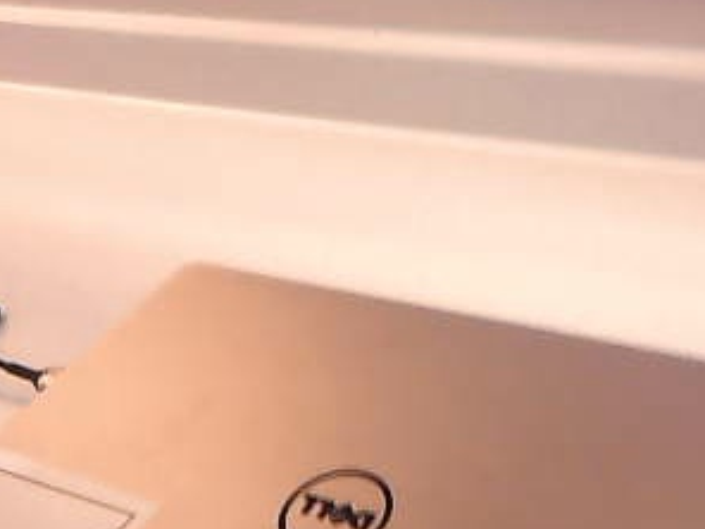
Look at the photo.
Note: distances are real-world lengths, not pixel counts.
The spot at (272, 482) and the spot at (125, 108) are 416 mm apart.
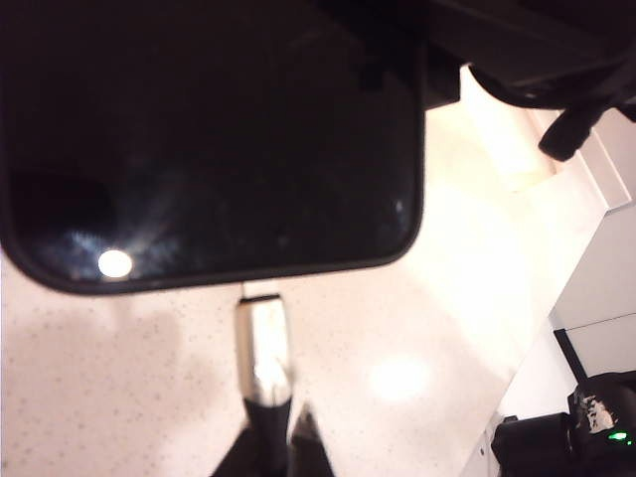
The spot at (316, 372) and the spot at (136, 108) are 165 mm apart.
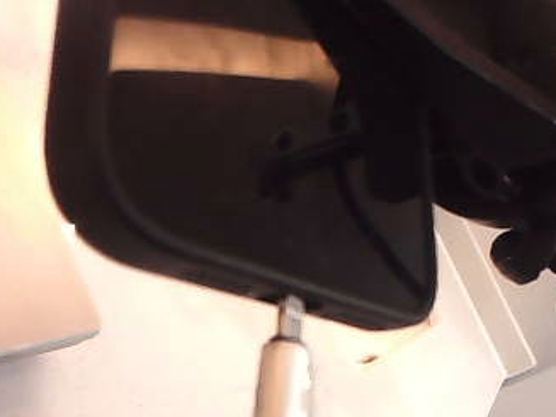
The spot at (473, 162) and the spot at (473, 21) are 38 mm apart.
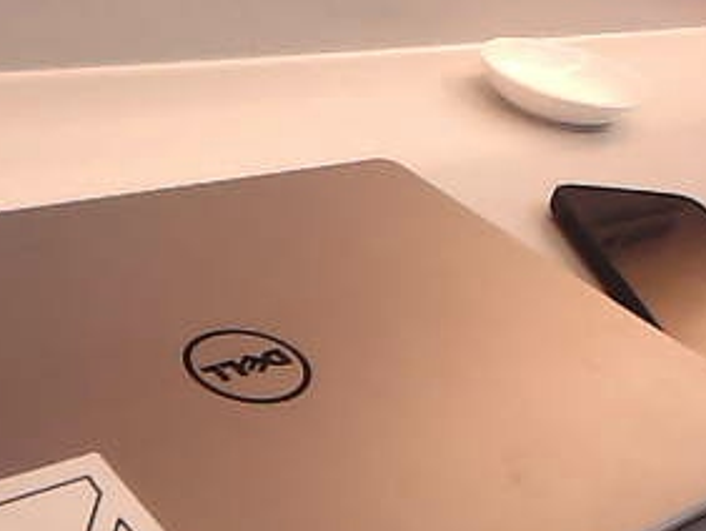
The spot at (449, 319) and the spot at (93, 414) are 142 mm apart.
